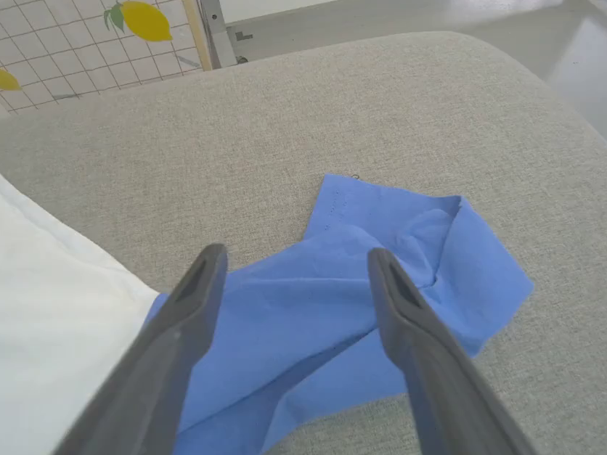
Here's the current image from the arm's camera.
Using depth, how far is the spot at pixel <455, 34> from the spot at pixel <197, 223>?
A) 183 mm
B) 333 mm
B) 333 mm
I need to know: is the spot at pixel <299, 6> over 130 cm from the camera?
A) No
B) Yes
A) No
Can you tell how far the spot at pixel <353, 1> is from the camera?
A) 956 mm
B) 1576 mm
A) 956 mm
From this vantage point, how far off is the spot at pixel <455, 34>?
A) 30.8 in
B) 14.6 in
B) 14.6 in
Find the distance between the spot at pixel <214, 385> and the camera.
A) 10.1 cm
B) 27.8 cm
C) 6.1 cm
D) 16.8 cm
D) 16.8 cm
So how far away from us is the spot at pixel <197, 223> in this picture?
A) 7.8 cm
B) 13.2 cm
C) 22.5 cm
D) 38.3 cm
C) 22.5 cm
